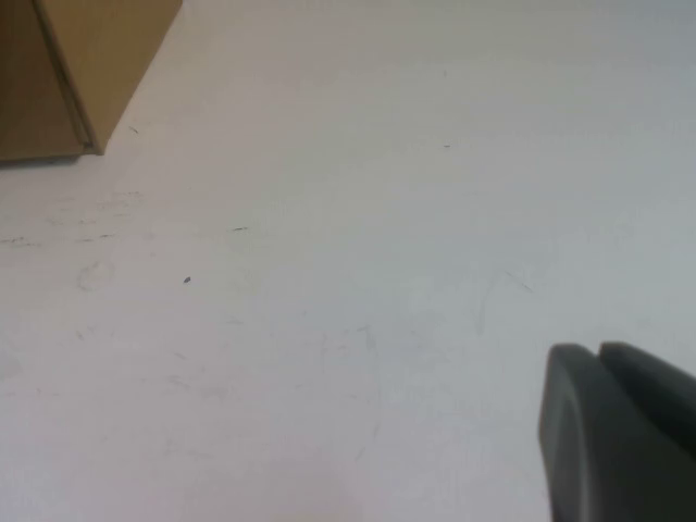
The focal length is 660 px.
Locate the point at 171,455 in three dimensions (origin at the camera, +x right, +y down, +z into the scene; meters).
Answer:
(-0.065, 0.072, 0.255)

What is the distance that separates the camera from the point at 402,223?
351mm

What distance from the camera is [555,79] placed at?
0.460 m

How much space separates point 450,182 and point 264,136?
0.432 feet

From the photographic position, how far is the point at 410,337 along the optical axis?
289mm

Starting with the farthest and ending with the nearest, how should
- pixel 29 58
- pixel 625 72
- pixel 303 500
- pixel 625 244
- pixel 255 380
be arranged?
pixel 625 72 → pixel 29 58 → pixel 625 244 → pixel 255 380 → pixel 303 500

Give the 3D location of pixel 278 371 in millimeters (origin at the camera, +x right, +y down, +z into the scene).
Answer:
(-26, 44, 281)

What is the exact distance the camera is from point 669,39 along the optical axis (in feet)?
1.622

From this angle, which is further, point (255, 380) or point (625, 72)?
point (625, 72)

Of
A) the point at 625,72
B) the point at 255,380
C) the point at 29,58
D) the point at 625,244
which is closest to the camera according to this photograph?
the point at 255,380

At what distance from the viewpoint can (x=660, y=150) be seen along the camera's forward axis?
38.4 cm

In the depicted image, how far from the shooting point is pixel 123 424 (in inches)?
10.54

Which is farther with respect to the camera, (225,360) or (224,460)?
(225,360)

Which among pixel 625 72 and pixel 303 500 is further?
pixel 625 72

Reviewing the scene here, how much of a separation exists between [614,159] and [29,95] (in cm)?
34.7

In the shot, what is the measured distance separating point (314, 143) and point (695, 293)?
0.234 m

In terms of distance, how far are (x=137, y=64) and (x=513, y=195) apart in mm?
306

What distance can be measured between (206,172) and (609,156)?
0.788 feet

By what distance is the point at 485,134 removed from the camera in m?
0.414

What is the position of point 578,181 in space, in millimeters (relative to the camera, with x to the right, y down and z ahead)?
(133, -49, 368)

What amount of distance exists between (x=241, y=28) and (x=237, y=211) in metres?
0.275

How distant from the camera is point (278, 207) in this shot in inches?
14.64

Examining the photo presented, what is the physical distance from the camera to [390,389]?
0.269 metres
